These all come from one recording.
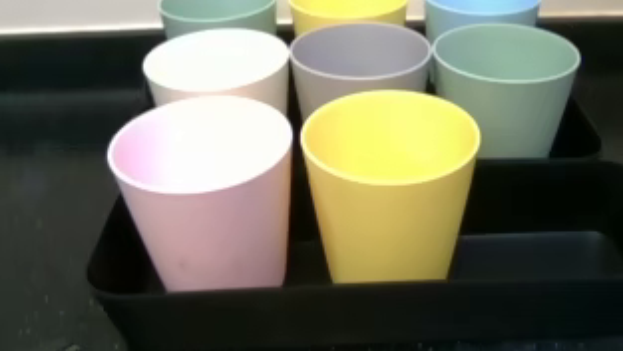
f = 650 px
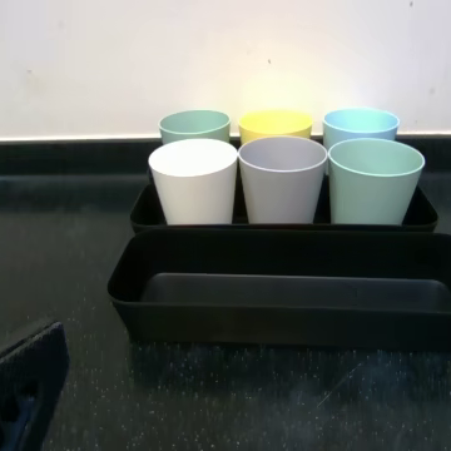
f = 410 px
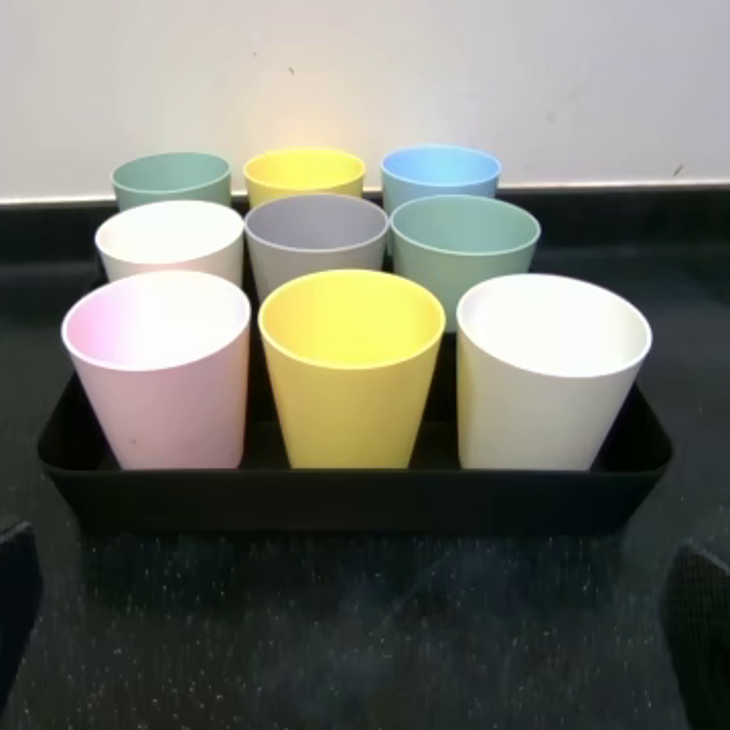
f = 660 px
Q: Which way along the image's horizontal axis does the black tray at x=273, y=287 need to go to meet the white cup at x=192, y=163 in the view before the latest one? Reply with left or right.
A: left
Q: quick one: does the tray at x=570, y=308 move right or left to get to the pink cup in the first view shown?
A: left
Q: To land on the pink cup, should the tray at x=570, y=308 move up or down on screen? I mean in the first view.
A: up
